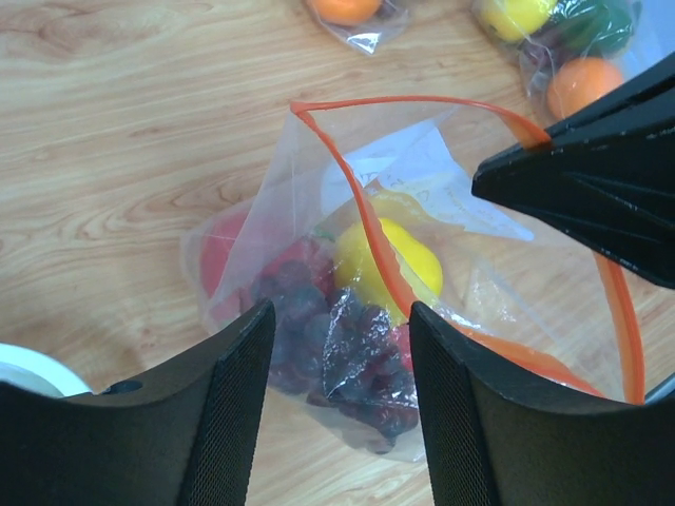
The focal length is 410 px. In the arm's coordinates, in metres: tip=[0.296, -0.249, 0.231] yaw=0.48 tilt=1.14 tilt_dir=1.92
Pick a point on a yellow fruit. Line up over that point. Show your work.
Yellow fruit: at (514, 20)
Spot straight below the gripper: (268, 343)
Gap right in the image ≈ 0.237 m
Gap up in the image ≈ 0.348 m
Image right, in the arm's axes = (cos(yaw), sin(yaw)) = (cos(0.48), sin(0.48)) = (0.887, 0.462)
Image up, in the arm's axes = (-sin(yaw), cos(yaw)) = (-0.462, 0.887)
Move = gap right × image right + gap up × image up = 0.237 × (0.887, 0.462) + 0.348 × (-0.462, 0.887) = (0.049, 0.418) m
New position = tip + move = (0.296, -0.249) + (0.049, 0.418) = (0.345, 0.169) m
Length of the move = √(0.049² + 0.418²) = 0.421 m
Lined up before the move (within 0.02 m)? 0.421 ≥ 0.02, so no
